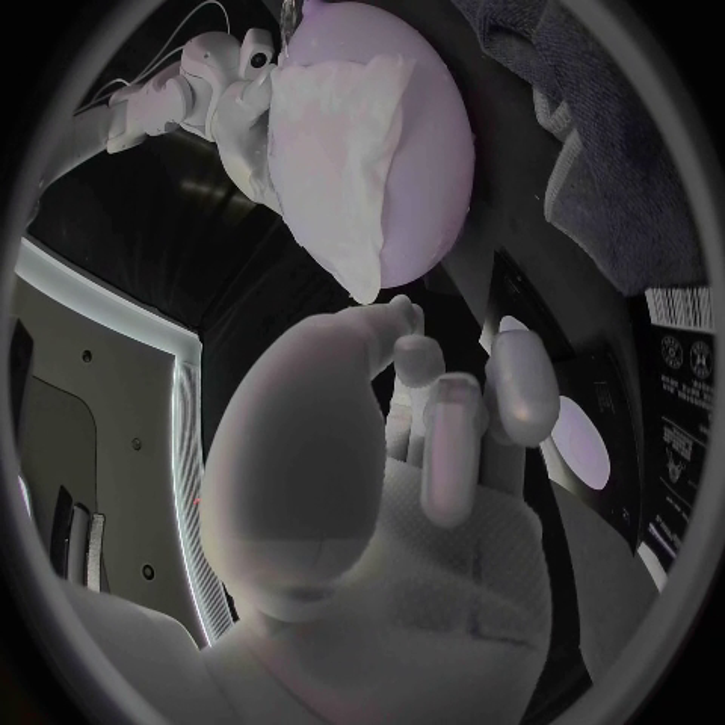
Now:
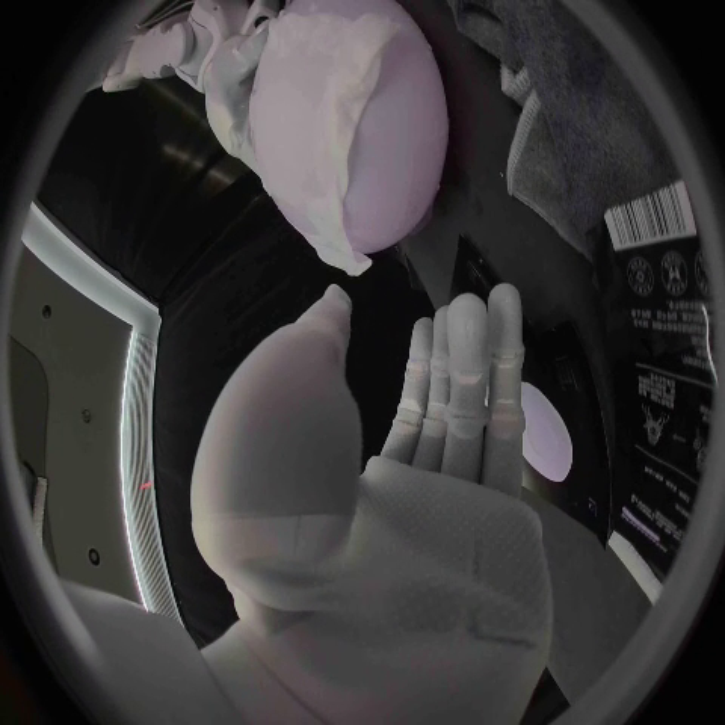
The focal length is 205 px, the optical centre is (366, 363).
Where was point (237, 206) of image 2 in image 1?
[263, 225]
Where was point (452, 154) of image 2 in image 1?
[481, 170]
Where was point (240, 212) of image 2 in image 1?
[267, 231]
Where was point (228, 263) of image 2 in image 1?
[262, 282]
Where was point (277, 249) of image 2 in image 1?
[308, 263]
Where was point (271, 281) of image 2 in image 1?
[306, 295]
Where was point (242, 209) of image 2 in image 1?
[268, 227]
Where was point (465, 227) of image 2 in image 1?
[501, 243]
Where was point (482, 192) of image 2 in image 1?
[517, 211]
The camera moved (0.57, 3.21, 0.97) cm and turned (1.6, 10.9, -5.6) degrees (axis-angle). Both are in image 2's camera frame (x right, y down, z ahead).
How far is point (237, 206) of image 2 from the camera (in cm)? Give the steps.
Same point in image 1: (263, 225)
Lens distortion: too large to triangulate
Estimated depth: about 98.4 cm
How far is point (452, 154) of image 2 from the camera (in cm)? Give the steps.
Same point in image 1: (481, 170)
Lens distortion: too large to triangulate
Estimated depth: about 13.5 cm
